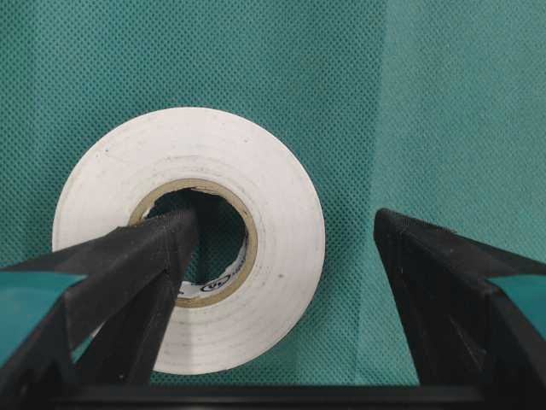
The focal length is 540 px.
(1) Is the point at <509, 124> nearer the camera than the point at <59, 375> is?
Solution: No.
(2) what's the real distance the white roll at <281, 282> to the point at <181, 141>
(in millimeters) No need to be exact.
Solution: 50 mm.
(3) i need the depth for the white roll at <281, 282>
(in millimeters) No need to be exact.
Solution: 160 mm.
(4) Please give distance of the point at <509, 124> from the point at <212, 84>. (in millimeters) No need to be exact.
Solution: 98 mm.
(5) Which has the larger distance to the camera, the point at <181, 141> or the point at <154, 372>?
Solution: The point at <154, 372>.
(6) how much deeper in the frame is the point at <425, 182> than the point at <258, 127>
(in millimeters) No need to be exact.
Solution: 25 mm.
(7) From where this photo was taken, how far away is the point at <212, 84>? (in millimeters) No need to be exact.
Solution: 169 mm.
